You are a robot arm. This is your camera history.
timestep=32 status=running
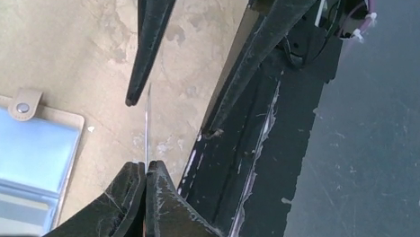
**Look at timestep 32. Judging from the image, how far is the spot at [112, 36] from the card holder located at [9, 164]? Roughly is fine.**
16 cm

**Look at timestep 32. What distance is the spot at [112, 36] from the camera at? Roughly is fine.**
38 cm

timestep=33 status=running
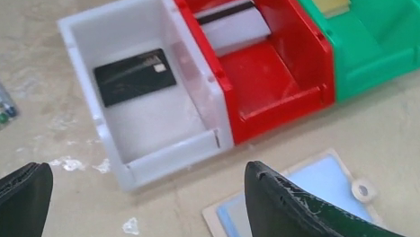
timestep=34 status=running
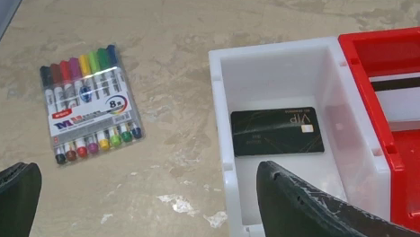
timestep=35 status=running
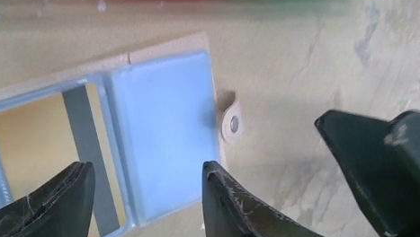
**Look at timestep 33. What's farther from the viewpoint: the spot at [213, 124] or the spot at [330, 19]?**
The spot at [330, 19]

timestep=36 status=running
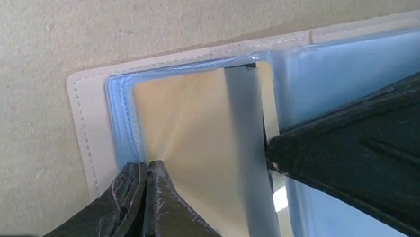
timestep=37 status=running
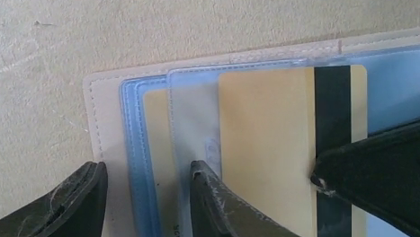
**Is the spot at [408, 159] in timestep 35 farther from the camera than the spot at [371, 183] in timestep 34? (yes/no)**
No

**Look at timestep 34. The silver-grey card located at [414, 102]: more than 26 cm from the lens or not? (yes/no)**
Yes

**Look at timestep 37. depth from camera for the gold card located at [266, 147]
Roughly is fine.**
16 cm

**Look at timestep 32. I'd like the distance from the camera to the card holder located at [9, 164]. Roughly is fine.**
32 cm

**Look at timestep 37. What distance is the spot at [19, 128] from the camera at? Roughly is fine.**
15 cm

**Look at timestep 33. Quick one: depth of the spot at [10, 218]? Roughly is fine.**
10 cm

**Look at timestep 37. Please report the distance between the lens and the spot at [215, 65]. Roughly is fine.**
15 cm

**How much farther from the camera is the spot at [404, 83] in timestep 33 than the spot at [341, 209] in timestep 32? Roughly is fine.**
6 cm

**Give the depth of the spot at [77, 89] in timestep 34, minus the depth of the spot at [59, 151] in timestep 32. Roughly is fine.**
11 cm

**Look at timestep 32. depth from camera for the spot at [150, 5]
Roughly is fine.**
14 cm

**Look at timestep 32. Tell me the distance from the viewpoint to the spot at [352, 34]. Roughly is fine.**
48 cm

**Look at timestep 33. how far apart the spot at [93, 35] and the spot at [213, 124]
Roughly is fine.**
16 cm

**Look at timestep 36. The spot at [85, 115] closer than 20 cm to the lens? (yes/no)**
Yes

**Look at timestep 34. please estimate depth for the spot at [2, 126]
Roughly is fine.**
43 cm

